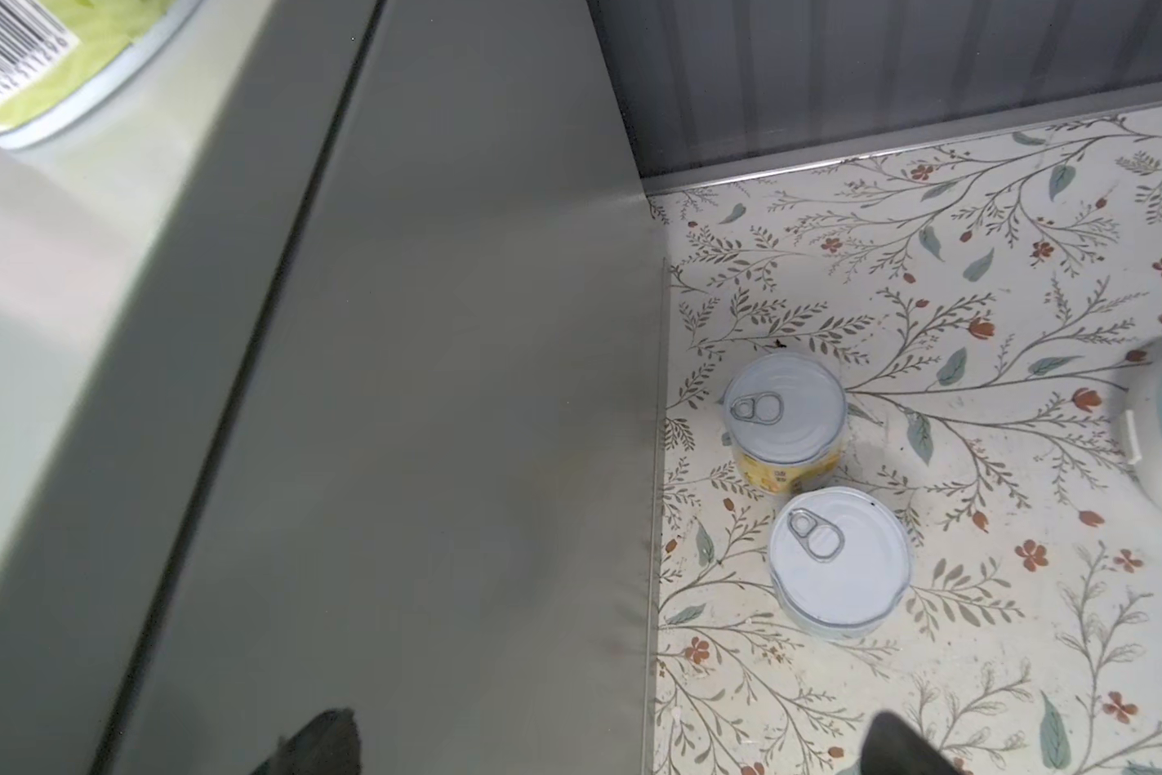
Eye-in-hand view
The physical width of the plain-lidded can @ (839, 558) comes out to 0.08 meters.
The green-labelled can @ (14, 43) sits 0.11 meters from the camera.
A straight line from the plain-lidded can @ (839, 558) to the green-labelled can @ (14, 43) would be 0.34 meters long.
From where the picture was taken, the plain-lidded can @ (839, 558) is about 0.31 meters away.
